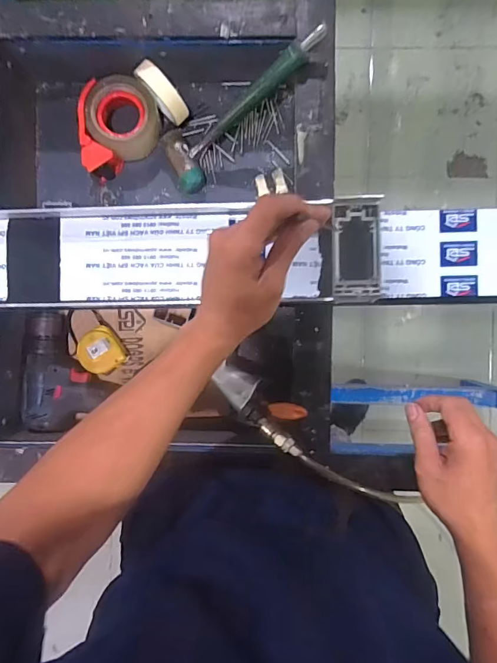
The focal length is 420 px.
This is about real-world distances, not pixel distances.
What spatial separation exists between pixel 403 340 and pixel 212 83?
38.29 inches

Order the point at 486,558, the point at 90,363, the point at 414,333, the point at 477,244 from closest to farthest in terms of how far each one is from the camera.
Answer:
the point at 486,558
the point at 477,244
the point at 90,363
the point at 414,333

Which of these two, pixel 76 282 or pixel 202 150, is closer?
pixel 76 282

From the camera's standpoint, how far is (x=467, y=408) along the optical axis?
437 mm

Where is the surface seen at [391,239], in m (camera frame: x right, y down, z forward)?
(0.170, -0.109, 0.502)

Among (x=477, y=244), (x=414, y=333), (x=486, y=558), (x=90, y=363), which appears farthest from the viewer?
(x=414, y=333)

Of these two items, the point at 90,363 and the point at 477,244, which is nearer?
the point at 477,244

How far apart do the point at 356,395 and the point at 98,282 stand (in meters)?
0.870

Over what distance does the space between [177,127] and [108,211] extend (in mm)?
247

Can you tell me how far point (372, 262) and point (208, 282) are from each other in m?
0.201

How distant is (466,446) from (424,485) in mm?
56

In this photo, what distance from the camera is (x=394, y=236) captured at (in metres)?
0.501

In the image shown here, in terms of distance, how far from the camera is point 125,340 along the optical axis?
0.681m

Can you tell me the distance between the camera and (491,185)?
1.350 m

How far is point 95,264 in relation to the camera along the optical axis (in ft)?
1.675

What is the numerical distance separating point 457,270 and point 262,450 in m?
0.336

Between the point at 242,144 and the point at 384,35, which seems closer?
the point at 242,144

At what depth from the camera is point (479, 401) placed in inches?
45.14

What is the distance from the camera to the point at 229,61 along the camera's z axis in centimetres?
67.2

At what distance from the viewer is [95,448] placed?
33.3 centimetres

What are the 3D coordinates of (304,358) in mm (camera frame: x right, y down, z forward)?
(75, 37, 563)

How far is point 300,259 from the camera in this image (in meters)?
0.508

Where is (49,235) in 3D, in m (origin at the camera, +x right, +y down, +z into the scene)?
(-0.241, -0.117, 0.511)
